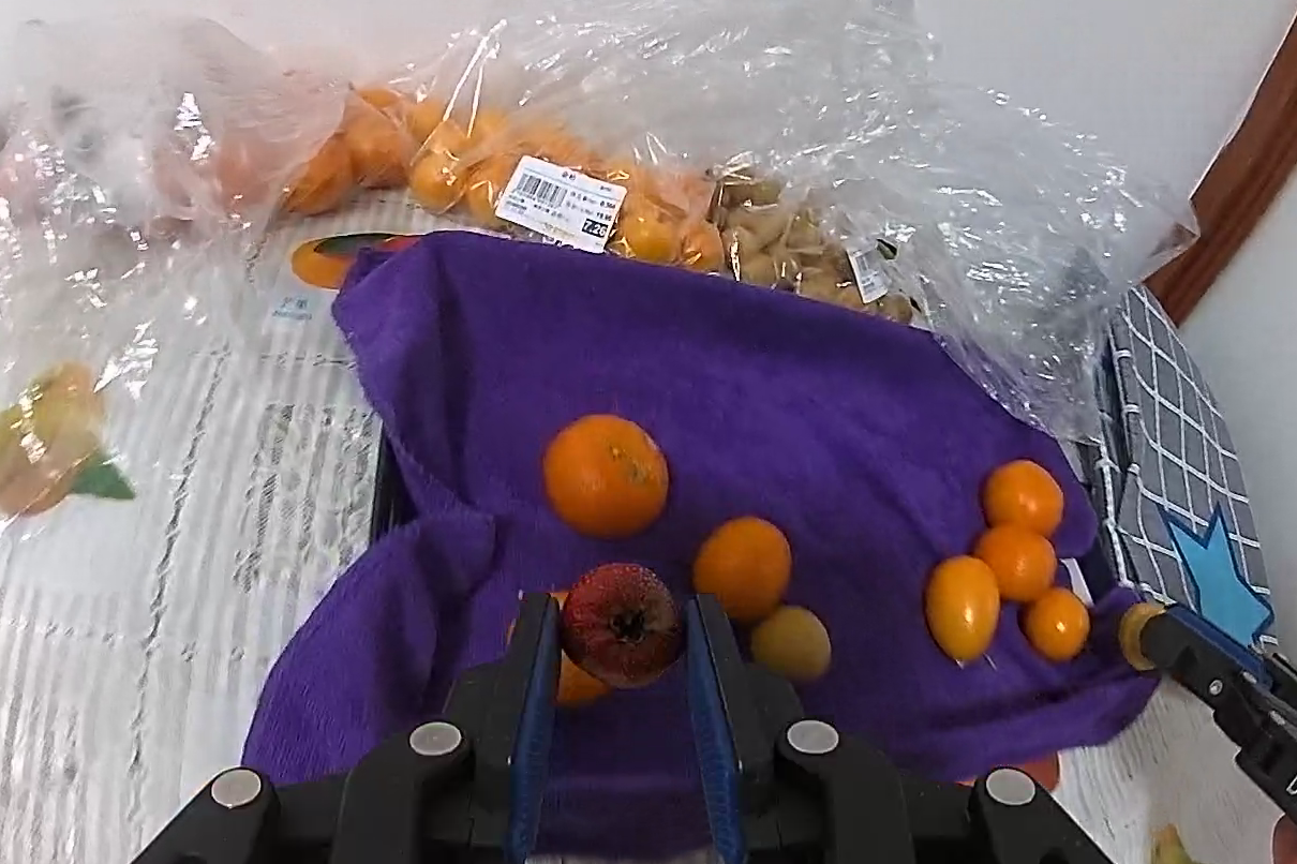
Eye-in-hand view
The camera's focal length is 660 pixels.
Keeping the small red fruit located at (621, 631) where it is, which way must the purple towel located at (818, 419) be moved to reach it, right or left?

left

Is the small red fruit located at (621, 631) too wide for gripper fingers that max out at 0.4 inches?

yes

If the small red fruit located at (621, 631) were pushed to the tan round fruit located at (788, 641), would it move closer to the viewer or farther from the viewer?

farther

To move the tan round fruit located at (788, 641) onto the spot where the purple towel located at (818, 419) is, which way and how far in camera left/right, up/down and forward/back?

right by 1.5 inches, up by 2.9 inches, forward by 3.9 inches

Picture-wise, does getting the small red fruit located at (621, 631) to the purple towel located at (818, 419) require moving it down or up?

up

